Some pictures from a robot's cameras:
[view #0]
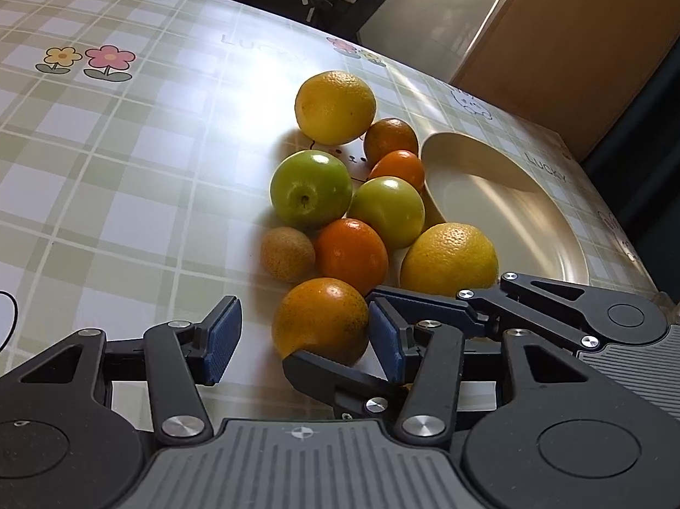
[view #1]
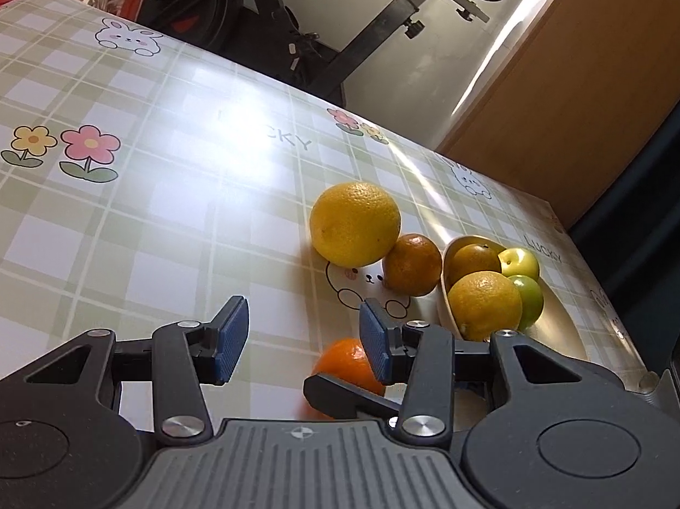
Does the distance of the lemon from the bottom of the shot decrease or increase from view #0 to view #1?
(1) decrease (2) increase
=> 1
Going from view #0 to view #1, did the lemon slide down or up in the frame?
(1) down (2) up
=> 1
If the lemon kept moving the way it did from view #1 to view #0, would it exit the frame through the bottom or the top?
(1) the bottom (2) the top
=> 2
